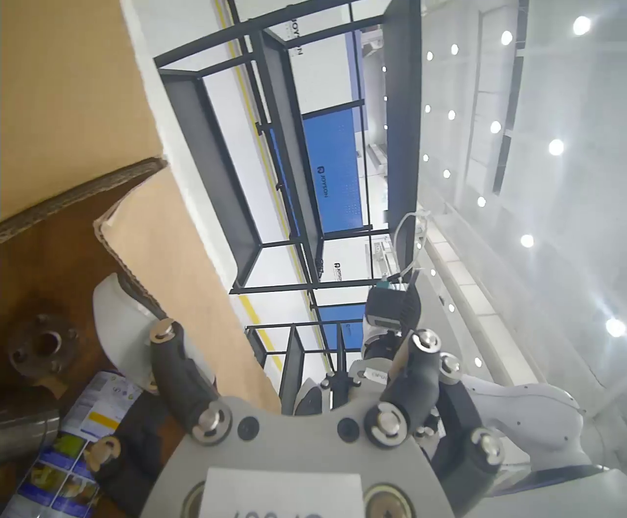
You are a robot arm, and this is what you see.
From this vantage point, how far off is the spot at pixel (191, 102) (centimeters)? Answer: The camera is 81.8 centimeters from the spot at pixel (191, 102).
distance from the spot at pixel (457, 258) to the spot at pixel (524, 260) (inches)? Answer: approx 48.7 inches
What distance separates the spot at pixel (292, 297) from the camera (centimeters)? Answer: It's roughly 307.3 centimeters from the lens.
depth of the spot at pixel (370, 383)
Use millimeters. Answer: Close to 236 millimeters.
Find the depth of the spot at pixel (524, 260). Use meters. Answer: The spot at pixel (524, 260) sits about 3.972 meters away.
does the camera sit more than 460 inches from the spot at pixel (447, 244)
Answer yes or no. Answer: No.
